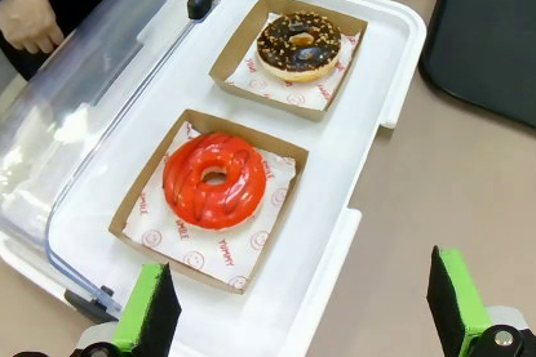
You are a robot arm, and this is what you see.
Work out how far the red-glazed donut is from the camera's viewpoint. 39.0 cm
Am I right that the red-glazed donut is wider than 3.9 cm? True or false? True
